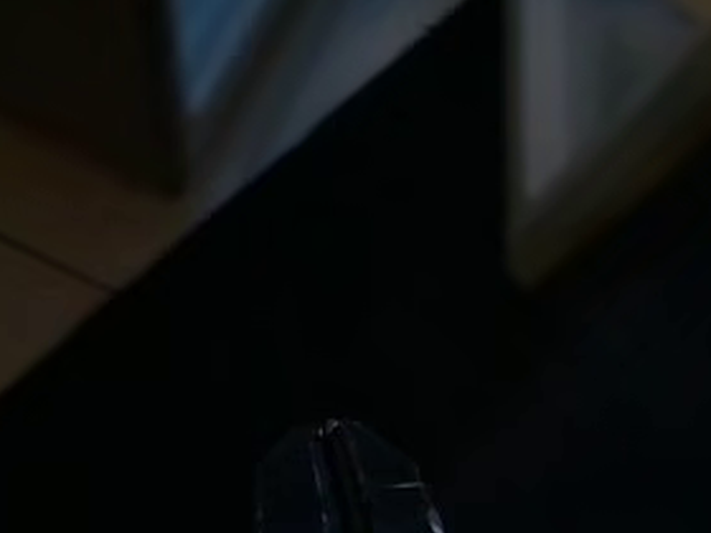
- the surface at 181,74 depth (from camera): 55.1 centimeters
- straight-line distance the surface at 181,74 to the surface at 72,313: 23.9 centimeters
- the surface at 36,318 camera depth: 71.6 centimeters
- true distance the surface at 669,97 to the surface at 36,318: 45.4 centimeters
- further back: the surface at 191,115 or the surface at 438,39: The surface at 438,39
